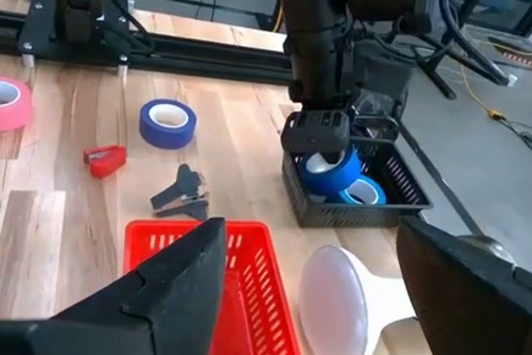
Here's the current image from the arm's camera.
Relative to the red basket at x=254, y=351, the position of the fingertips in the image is higher.
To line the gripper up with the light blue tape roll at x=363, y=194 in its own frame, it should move 3.5 in to the right and 5.8 in down.
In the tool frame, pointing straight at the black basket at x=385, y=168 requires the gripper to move down.
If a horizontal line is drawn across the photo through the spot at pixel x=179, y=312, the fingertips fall above it.
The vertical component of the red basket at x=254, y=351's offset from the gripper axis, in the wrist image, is 7.5 in down.
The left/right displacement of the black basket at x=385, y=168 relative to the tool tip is 4.8 in to the right.
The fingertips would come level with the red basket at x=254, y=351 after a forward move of 5.6 in.
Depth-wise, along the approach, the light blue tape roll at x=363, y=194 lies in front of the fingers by 13.4 in.
